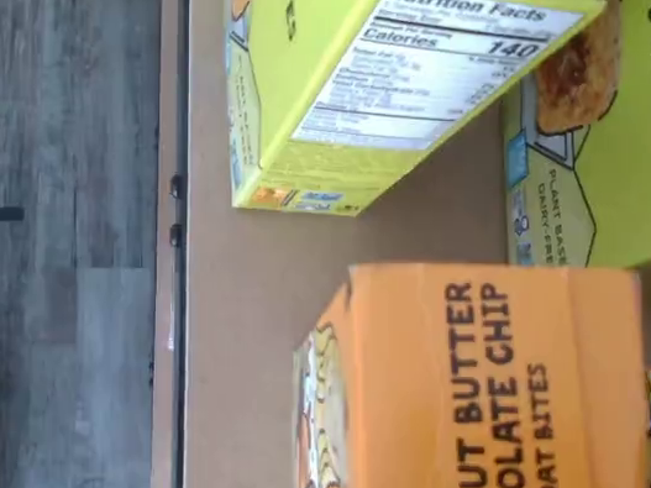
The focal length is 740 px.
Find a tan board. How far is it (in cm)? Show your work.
Pixel: (260, 325)
Edges: (189, 251), (505, 255)
Apparent span = √((505 - 189)² + (255 - 251)²) = 316 px
True span ≈ 12.3 cm
Depth = focal length · true span / apparent span = 740 · 12.3 / 316 = 28.8 cm
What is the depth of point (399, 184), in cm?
29.0
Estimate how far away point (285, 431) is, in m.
0.262
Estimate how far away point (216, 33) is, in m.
0.292
